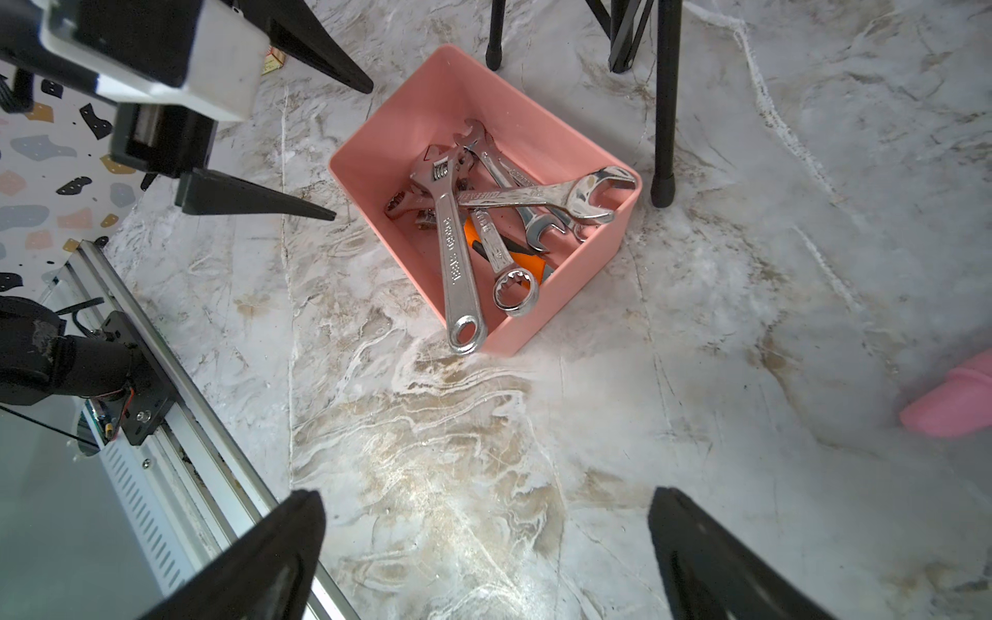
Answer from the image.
[request] How far to go forward till I'm level with the adjacent spanner at (477, 143)?
[reply] 32.6 centimeters
[request] How much up-down offset separates the adjacent spanner at (477, 143) from the TCP's approach line in the tool frame?
[reply] up: 7.0 centimeters
[request] lateral delta fingertips to the adjacent spanner at (477, 143)
[reply] left: 1.6 centimeters
